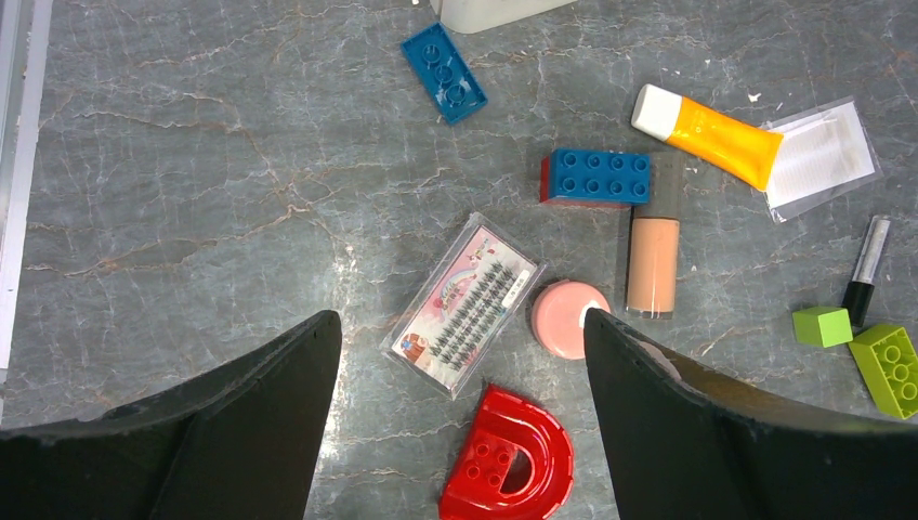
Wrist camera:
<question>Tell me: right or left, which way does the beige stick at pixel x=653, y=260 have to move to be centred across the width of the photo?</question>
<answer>Left.</answer>
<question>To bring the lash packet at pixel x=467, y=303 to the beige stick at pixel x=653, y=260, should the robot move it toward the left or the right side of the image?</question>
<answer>Right.</answer>
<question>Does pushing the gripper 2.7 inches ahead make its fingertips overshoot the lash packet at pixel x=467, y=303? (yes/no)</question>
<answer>No.</answer>
